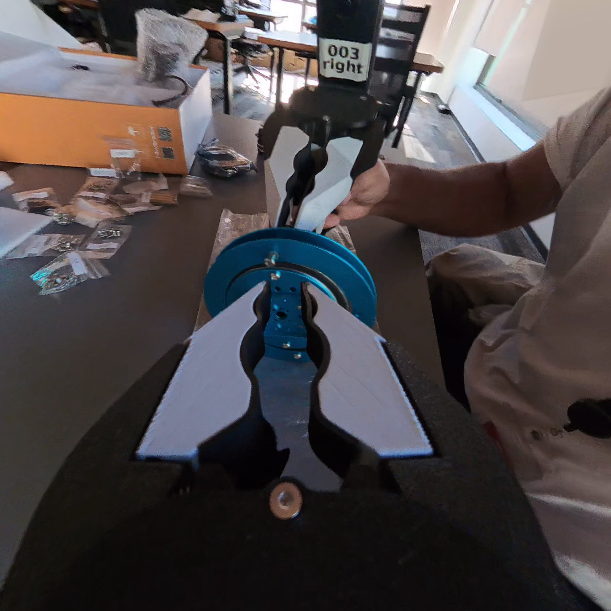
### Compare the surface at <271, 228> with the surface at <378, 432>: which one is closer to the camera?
the surface at <378, 432>

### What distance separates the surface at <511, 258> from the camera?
about 53.1 cm

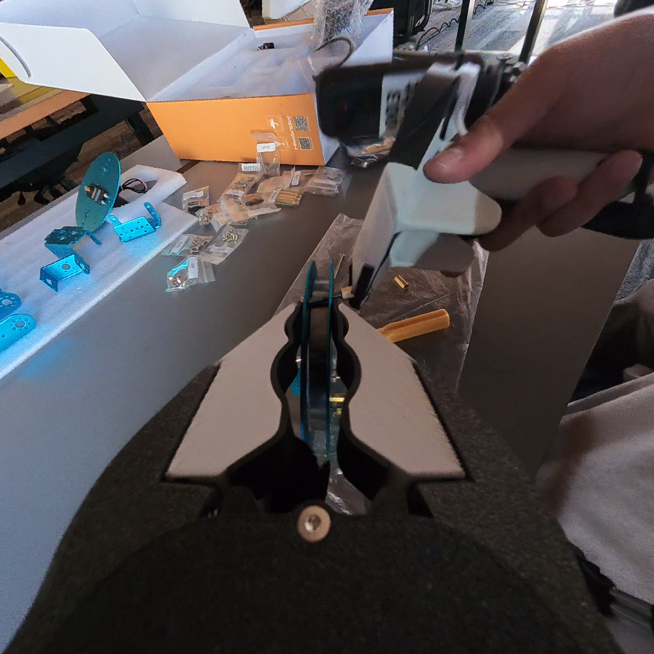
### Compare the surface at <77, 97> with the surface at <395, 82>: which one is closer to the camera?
the surface at <395, 82>

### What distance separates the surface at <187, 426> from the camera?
about 7.2 cm

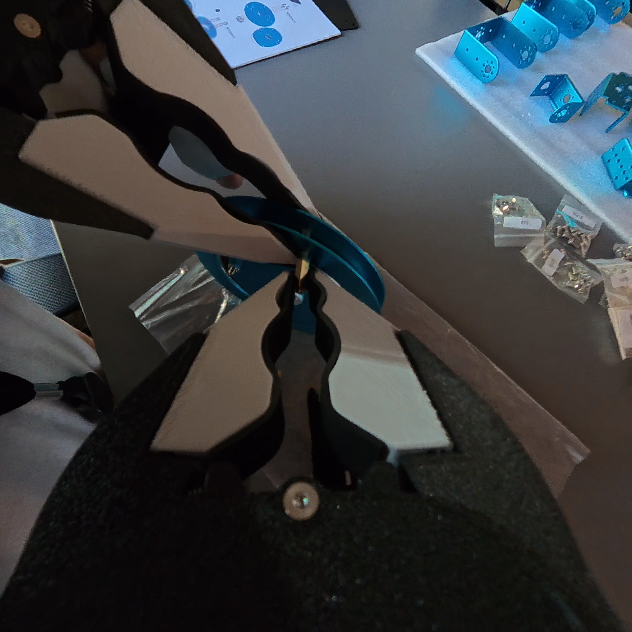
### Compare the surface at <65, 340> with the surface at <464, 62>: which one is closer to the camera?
the surface at <65, 340>

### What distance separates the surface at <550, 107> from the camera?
about 34.0 cm

